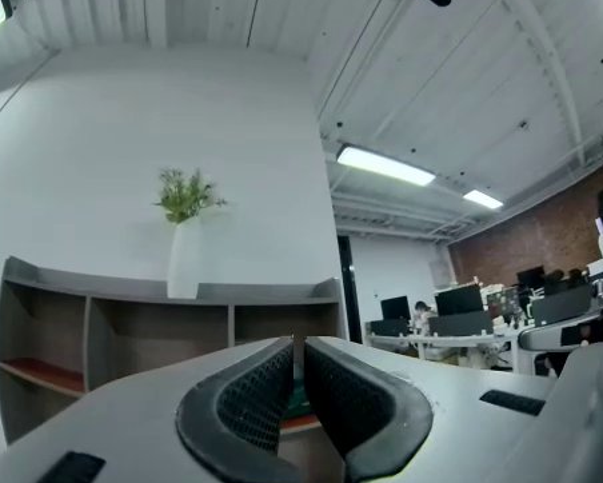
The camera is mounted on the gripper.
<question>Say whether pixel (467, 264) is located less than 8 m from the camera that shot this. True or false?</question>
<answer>true</answer>
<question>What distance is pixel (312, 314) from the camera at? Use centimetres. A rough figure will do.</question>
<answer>57 cm</answer>
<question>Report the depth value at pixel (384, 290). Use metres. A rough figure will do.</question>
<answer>3.92 m</answer>
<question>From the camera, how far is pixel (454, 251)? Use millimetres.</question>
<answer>4448 mm</answer>
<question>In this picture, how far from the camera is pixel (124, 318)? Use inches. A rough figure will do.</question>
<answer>15 in</answer>
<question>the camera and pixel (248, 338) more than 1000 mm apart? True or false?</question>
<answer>false</answer>
